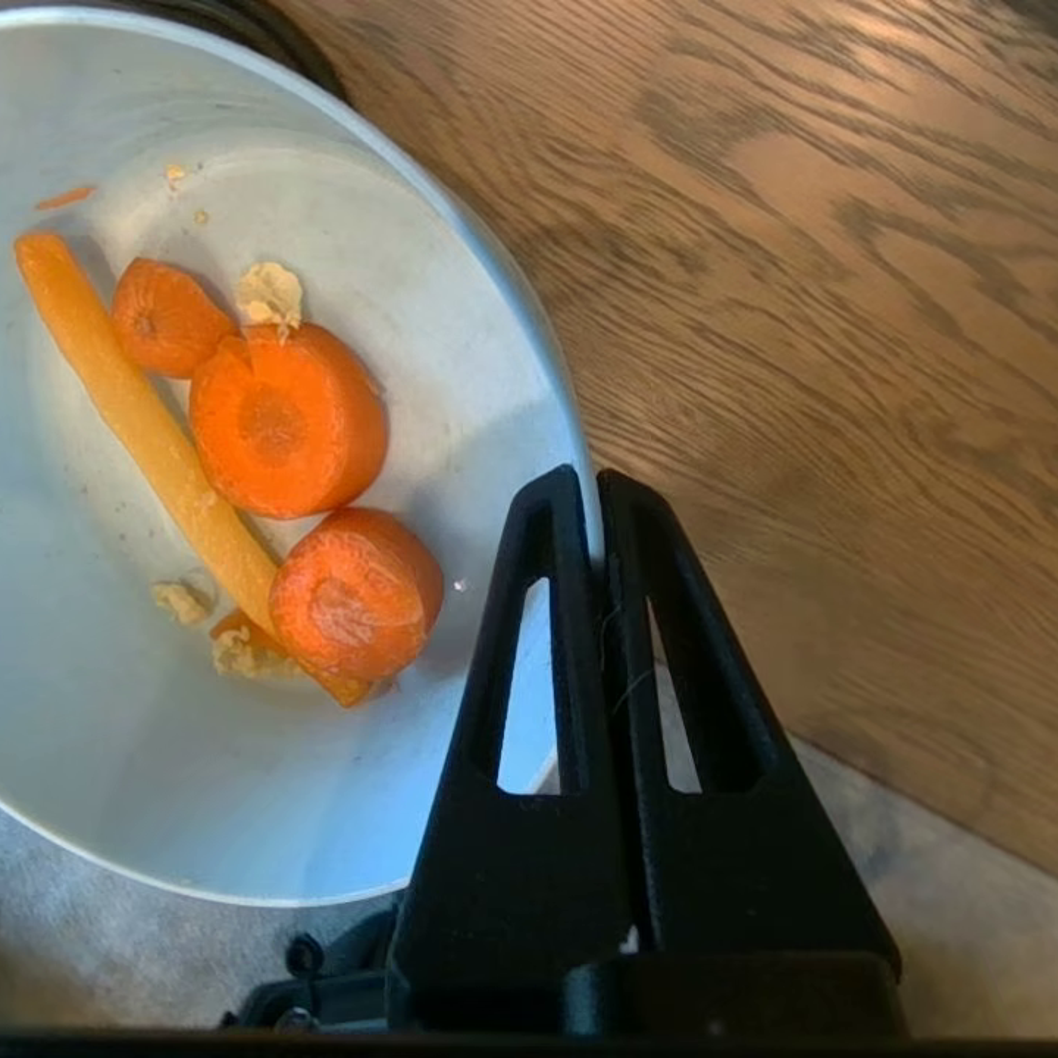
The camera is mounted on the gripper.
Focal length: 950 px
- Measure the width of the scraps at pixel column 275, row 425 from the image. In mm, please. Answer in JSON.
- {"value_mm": 32}
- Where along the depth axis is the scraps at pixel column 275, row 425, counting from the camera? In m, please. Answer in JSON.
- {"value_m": 0.151}
